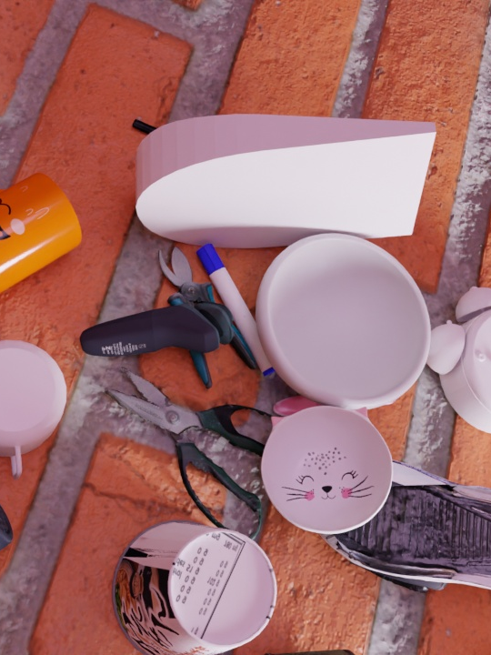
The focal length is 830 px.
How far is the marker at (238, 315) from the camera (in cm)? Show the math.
Edge pixels: (203, 246), (273, 372)
Real size across the view ~ 14.4 cm
Apparent size = sqrt((273 - 203)**2 + (372 - 246)**2) = 144 px
Distance from the camera = focal length * real size / apparent size = 830 * 14.4 / 144 = 83.0 cm
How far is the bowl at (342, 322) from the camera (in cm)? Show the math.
Edge pixels: (342, 233), (342, 408)
Real size across the view ~ 17.1 cm
Apparent size = 408 - 233 = 175 px
Distance from the camera = focal length * real size / apparent size = 830 * 17.1 / 175 = 81.1 cm
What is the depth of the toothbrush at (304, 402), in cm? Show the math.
Edge pixels: (273, 409), (367, 409)
Real size across the view ~ 9.3 cm
Apparent size = 367 - 273 = 94 px
Distance from the camera = focal length * real size / apparent size = 830 * 9.3 / 94 = 82.1 cm
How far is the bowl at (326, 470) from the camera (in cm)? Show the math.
Edge pixels: (260, 470), (392, 470)
Real size across the view ~ 11.9 cm
Apparent size = 392 - 260 = 132 px
Distance from the camera = focal length * real size / apparent size = 830 * 11.9 / 132 = 74.8 cm
